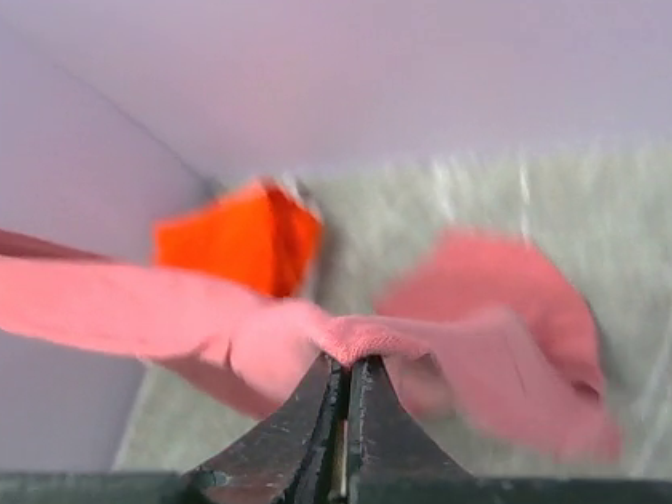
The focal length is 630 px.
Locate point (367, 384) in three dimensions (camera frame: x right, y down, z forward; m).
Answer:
(0.006, 0.024, 0.113)

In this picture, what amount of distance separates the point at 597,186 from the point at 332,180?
1.266 feet

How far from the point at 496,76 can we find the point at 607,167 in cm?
16.2

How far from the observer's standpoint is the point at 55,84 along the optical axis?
0.916m

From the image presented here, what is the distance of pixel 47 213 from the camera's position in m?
0.904

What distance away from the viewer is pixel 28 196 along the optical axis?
0.883m

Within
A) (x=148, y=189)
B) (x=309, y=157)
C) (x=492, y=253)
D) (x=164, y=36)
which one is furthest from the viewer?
(x=148, y=189)

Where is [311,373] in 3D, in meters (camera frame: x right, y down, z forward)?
(-0.005, 0.024, 0.122)

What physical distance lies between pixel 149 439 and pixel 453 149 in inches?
23.16

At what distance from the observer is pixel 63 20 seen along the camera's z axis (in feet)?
2.673

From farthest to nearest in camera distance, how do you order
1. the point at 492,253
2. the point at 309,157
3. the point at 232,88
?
the point at 309,157 > the point at 232,88 > the point at 492,253

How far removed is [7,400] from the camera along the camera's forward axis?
2.797 feet

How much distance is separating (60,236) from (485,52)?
0.636 metres

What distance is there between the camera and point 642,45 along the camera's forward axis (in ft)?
1.918

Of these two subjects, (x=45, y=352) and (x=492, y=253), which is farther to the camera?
(x=45, y=352)

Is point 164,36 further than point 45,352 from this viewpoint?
No

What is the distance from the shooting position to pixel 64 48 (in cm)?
87.4

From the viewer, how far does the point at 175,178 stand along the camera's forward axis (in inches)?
42.95

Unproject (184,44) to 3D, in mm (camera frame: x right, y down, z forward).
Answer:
(-183, -253, 788)

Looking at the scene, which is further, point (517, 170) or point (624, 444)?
point (517, 170)

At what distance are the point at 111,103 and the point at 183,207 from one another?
206 millimetres

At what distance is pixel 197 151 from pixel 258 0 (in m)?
0.413

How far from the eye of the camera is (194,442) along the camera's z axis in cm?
85.1
